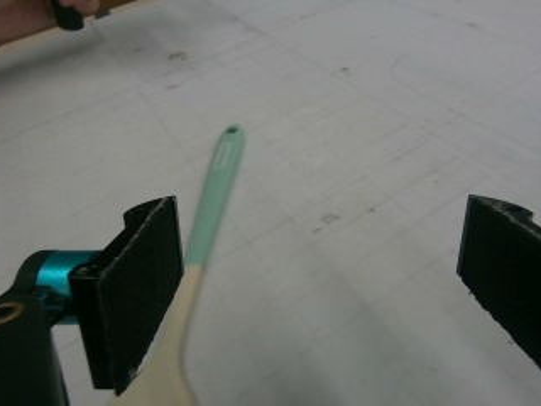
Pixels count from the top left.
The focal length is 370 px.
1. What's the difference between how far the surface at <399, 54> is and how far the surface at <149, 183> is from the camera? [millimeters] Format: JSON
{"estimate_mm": 58}
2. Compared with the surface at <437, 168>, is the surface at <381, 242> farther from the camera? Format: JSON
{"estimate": false}
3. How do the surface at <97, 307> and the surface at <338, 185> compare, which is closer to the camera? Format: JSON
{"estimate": "surface at <97, 307>"}
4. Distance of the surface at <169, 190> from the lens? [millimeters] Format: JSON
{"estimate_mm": 216}
